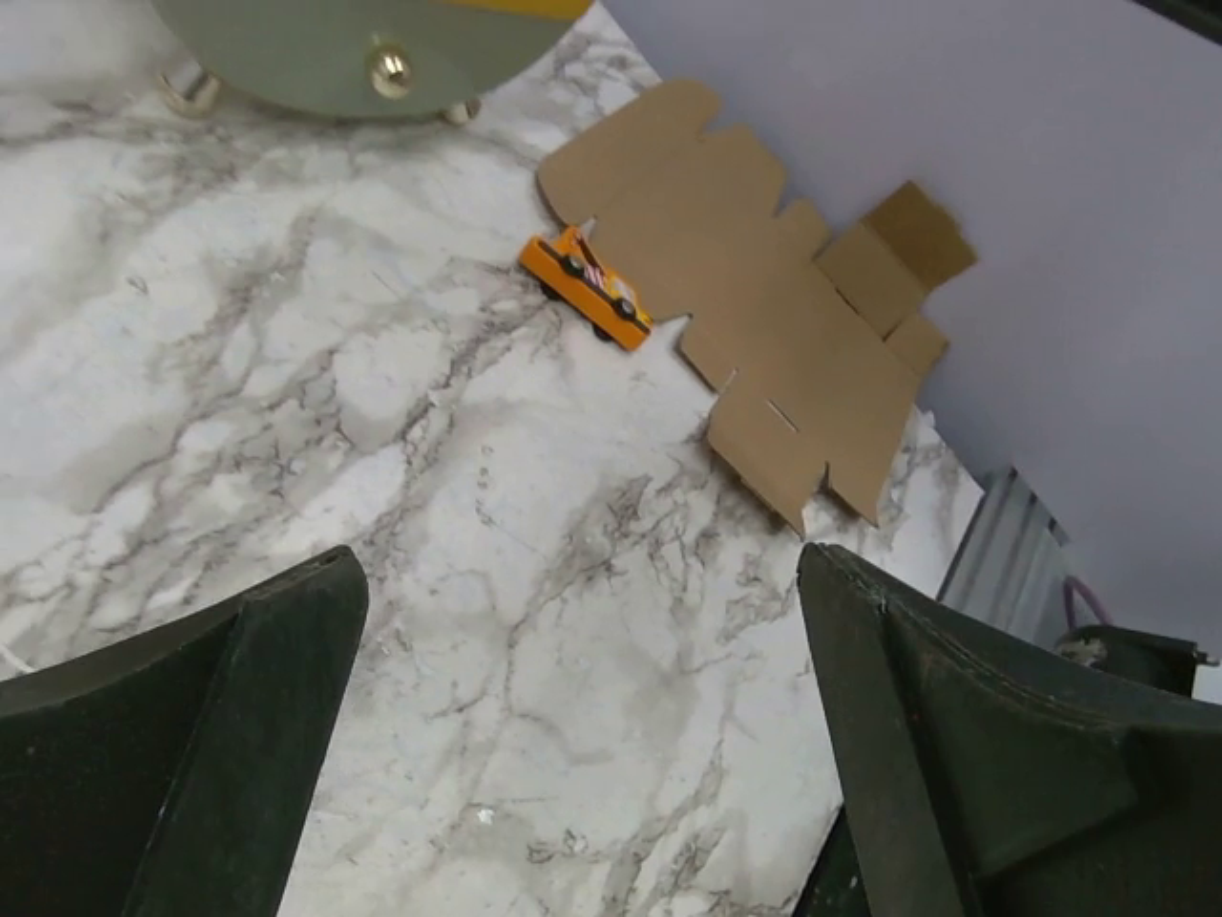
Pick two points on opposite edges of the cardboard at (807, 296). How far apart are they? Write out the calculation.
Actual size: about 34.0 cm
Edges: (665, 83), (900, 435)
Apparent size = sqrt((900 - 665)^2 + (435 - 83)^2) = 423 px
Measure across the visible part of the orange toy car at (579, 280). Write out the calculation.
Actual size: about 8.5 cm
Edges: (540, 237), (639, 346)
Apparent size = sqrt((639 - 540)^2 + (346 - 237)^2) = 147 px
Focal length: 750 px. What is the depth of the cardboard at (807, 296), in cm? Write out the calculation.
Depth = focal length * actual size / apparent size = 750 * 34.0 / 423 = 60.3 cm
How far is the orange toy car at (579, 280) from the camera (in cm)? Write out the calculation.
Depth = focal length * actual size / apparent size = 750 * 8.5 / 147 = 43.4 cm
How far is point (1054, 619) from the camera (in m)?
0.616
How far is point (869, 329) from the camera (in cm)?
63.9
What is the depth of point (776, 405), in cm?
52.3
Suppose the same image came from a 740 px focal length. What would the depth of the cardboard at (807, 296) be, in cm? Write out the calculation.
Depth = focal length * actual size / apparent size = 740 * 34.0 / 423 = 59.5 cm
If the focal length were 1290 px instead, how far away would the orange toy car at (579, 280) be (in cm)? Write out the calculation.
Depth = focal length * actual size / apparent size = 1290 * 8.5 / 147 = 74.6 cm
